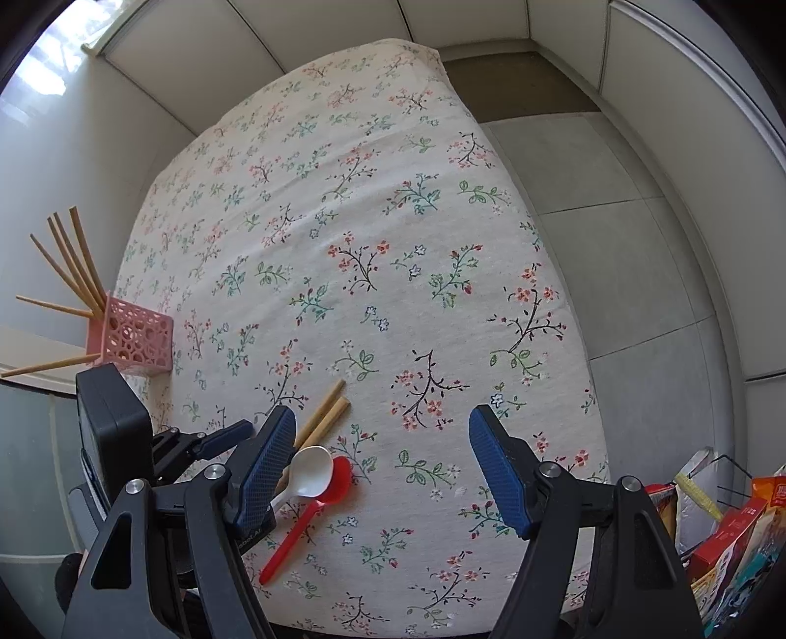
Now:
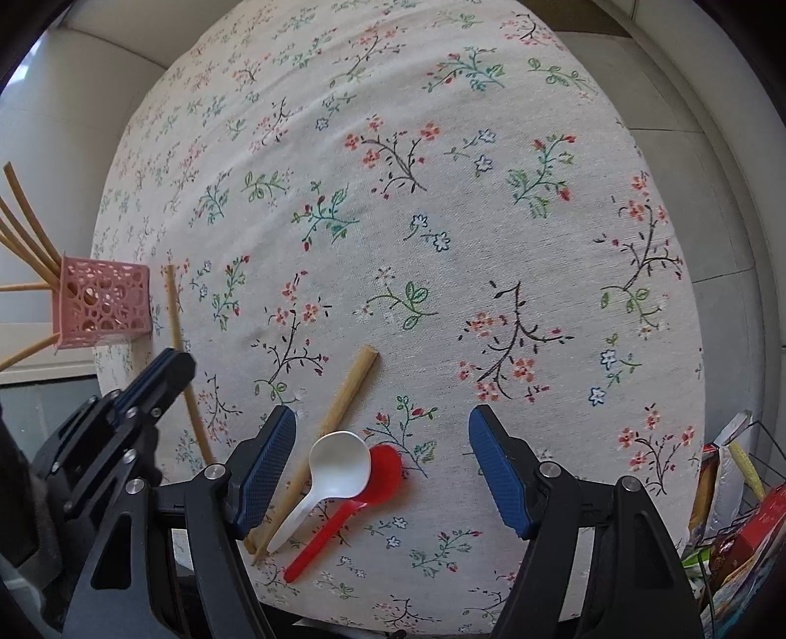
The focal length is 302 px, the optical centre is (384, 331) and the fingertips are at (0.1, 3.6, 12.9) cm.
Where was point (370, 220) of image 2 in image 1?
[340, 309]
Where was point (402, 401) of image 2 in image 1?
[354, 428]
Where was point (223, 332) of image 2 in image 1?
[234, 376]
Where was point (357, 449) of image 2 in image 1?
[324, 459]
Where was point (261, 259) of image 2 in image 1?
[267, 328]
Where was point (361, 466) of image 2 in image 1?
[325, 473]
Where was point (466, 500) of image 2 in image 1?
[399, 503]
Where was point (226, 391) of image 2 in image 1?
[231, 420]
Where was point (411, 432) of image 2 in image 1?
[360, 449]
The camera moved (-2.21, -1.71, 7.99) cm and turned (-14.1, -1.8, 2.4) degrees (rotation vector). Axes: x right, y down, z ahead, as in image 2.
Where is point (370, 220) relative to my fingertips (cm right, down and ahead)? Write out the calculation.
In image 1: (340, 309)
Lens distortion: small
With the camera's turn undone = (340, 309) rotated by (14.1, 1.8, -2.4) degrees = (345, 233)
Parallax in x = 345 - 370 = -25 px
Pixels from centre = 345 - 384 = -39 px
Depth = (focal length * move right - pixels from centre * move ahead) / parallax = (302 * (-2.21) - (-39) * 7.99) / (-25) = (-667.42 - (-311.61)) / (-25) = -355.81 / (-25) = 14.2 cm
Right of the camera ~ -0.7 cm
Down from the camera ~ -5.5 cm
From the fingertips = (right, down, depth) - fingertips = (-0.7, -5.5, 14.2) - (0.1, 3.6, 12.9) = (-0.8, -9.1, 1.3) cm
Between the fingers? no
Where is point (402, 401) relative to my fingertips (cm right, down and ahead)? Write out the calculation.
In image 1: (354, 428)
Lens distortion: too large to triangulate
Depth ~ 14.9 cm
Right of the camera = (x - centre x) * depth / focal length = (402 - 384) * 14.9 / 302 = 0.9 cm
Down from the camera = (y - centre y) * depth / focal length = (401 - 331) * 14.9 / 302 = 3.5 cm
From the fingertips = (right, down, depth) - fingertips = (0.9, 3.5, 14.9) - (0.1, 3.6, 12.9) = (0.8, -0.1, 2.0) cm
Between the fingers? no
